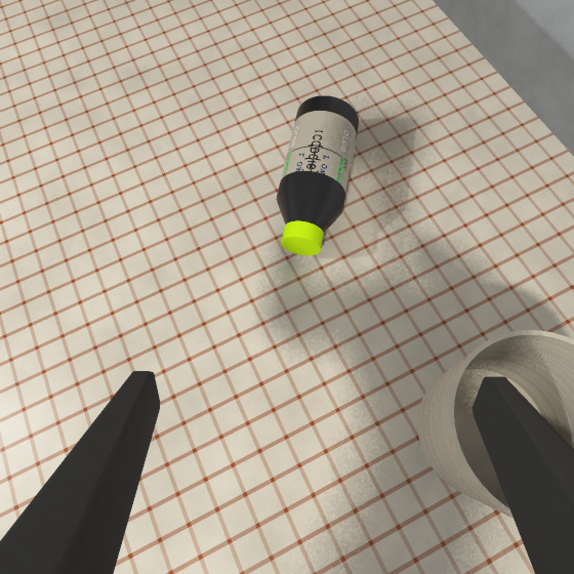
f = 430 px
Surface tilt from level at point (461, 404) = 0°
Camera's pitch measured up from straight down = 21°
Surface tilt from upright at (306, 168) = 79°
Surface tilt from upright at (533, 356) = 3°
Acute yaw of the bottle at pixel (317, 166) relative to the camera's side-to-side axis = 79°
